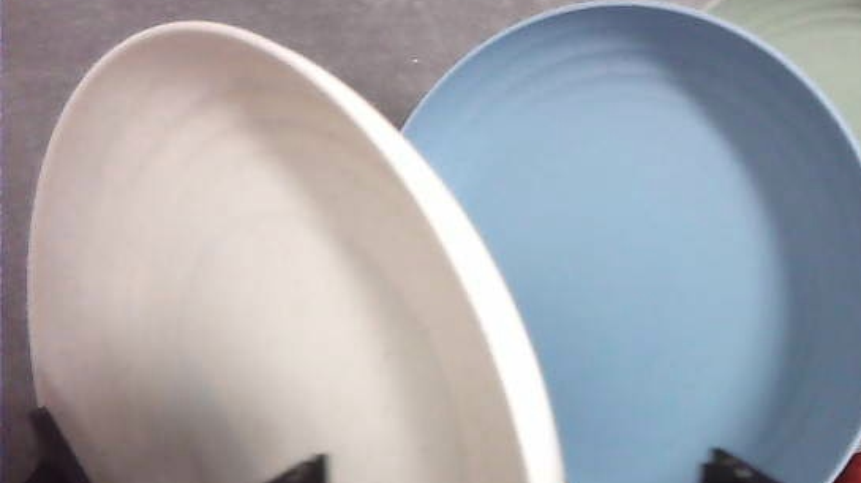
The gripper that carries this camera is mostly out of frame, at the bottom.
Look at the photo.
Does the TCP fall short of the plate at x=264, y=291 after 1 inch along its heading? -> yes
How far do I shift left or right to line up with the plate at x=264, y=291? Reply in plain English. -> The side offset from the fingertips to the plate at x=264, y=291 works out to 2.7 inches to the left.
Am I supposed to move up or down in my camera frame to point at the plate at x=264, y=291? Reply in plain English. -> In the camera picture, the jaws need to travel toward the plate at x=264, y=291 by going up.
